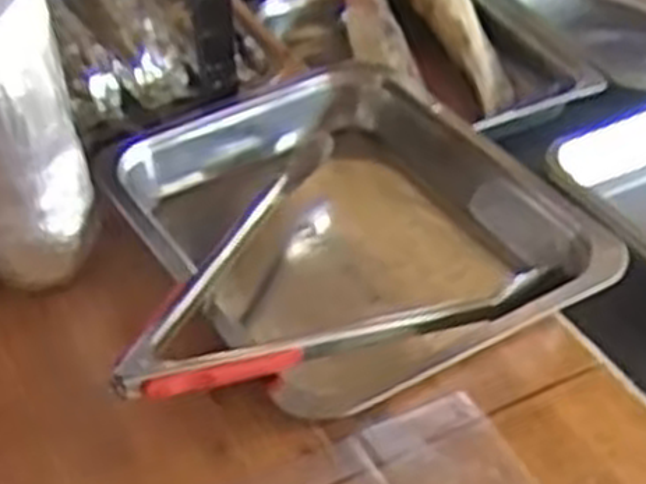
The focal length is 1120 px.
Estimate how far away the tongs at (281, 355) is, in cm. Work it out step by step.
Opposite edges: (114, 386), (565, 270)
Physical size ≈ 32.7 cm
Size in pixels = √((565 − 114)² + (386 − 270)²) = 466 px
Distance = focal length × physical size / size in pixels = 1120 × 32.7 / 466 = 78.6 cm
